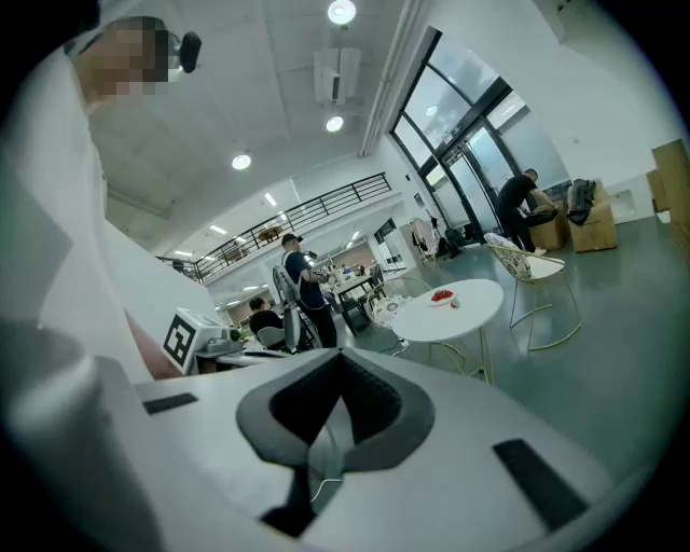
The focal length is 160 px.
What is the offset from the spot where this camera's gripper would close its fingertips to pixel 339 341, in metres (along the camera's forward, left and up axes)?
(2.485, 0.080, -1.109)

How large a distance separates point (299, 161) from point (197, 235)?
4367 millimetres

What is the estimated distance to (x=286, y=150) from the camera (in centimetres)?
414.7

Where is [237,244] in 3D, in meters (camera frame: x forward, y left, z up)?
(4.831, 3.528, 0.900)

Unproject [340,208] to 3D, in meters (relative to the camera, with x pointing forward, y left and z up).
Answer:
(4.993, 0.132, 1.991)

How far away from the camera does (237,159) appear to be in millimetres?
3448

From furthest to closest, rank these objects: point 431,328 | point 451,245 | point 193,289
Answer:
point 451,245 → point 193,289 → point 431,328

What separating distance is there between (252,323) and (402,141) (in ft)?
20.00

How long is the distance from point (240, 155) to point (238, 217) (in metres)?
2.06

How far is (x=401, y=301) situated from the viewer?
1.30 meters

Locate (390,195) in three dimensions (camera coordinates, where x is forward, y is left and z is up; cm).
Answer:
(502.9, -153.9, 250.8)

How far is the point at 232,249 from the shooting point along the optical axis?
474.9 centimetres

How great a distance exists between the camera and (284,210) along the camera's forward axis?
509.5 cm

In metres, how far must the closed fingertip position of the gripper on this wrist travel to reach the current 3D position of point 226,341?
0.18

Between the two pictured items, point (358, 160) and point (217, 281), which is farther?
point (358, 160)

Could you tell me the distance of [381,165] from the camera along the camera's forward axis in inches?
204.68

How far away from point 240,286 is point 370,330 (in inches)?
178.41

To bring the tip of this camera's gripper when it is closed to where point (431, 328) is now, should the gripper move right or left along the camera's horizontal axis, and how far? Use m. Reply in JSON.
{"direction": "right", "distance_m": 0.319}

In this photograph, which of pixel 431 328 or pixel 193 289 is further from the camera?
pixel 193 289

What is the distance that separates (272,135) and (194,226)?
3935 millimetres

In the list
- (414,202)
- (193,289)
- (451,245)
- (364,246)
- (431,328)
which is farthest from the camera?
(364,246)

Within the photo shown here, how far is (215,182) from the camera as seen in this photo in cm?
381.3

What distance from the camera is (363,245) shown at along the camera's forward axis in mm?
6061

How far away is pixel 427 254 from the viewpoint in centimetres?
443.5

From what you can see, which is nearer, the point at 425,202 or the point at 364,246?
the point at 425,202

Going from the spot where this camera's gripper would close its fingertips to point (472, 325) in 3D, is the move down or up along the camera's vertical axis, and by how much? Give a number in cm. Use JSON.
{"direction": "down", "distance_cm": 11.2}

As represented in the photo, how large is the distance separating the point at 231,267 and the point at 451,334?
545.6 cm
